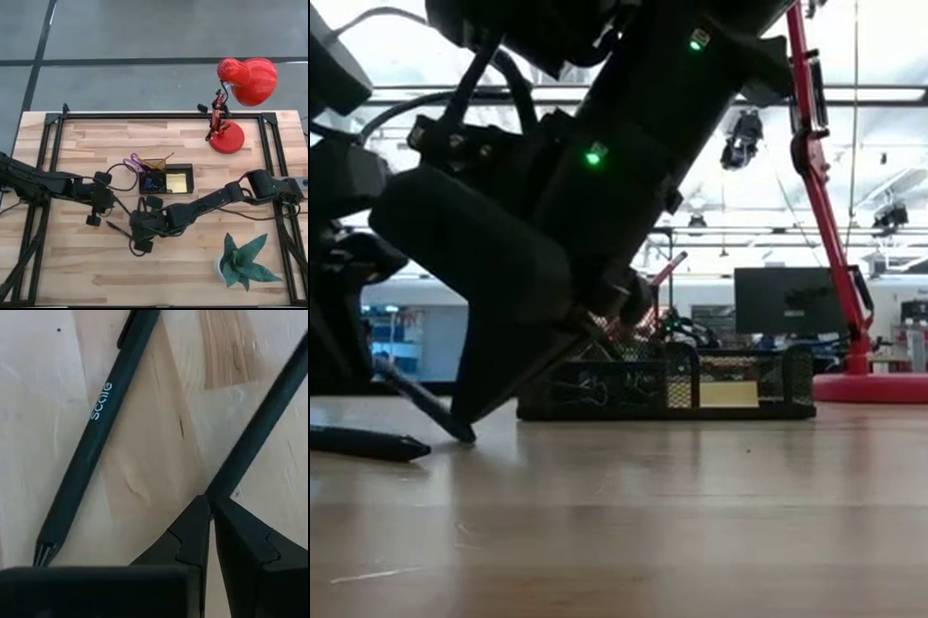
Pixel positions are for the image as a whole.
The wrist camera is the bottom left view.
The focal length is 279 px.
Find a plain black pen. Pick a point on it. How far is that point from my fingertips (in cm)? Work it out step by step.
Where the fingertips would meet: pixel (217, 510), depth ≈ 10.9 cm
Plain black pen: pixel (281, 391), depth ≈ 12.3 cm
Forward = object depth - fingertip depth = 12.3 - 10.9 = 1.4 cm
Right of the fingertips ≈ 3.0 cm
Down from the fingertips ≈ -5.0 cm
Distance = √(forward² + right² + down²) = √(1.4² + 3.0² + (-5.0)²) = 6.0 cm
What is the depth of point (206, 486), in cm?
12.1
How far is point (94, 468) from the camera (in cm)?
11.9
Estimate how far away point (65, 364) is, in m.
0.130
